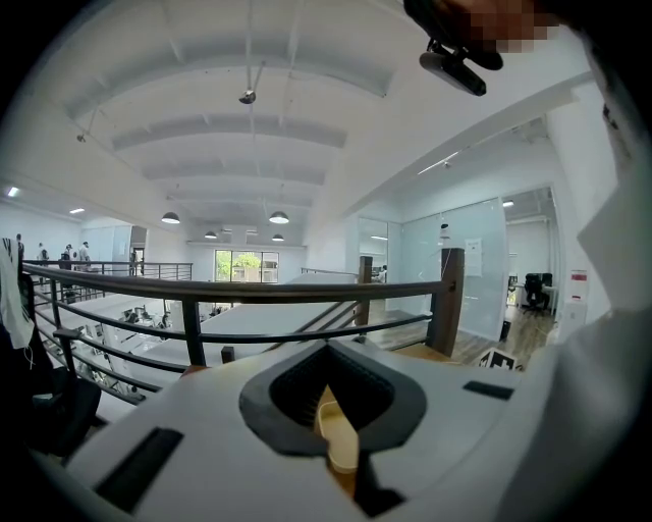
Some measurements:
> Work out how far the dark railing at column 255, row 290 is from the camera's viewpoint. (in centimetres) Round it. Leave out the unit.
56
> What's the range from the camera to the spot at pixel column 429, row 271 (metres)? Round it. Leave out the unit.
3.03
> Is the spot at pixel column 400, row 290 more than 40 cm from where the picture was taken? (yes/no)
yes
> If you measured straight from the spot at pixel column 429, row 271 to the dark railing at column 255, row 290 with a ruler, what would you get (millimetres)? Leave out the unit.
3595
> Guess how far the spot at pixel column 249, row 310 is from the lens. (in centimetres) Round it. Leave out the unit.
193
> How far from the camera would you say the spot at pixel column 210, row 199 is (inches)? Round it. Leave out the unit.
159
